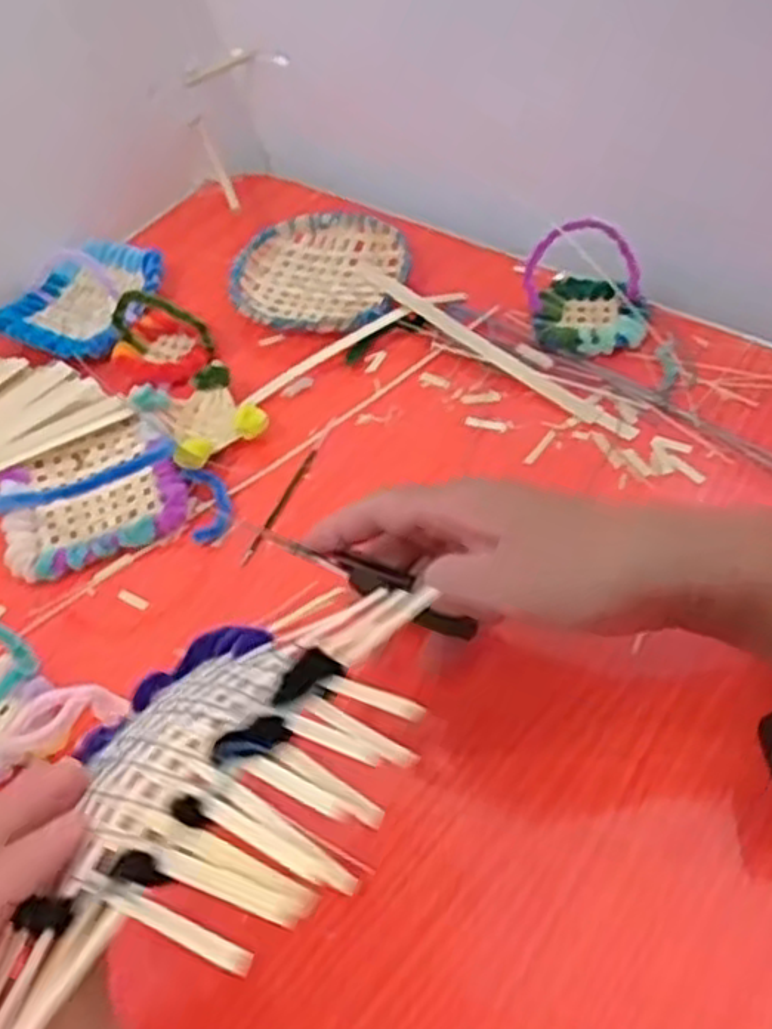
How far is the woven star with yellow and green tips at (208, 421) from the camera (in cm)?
53.1
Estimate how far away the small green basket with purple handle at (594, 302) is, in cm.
55.5
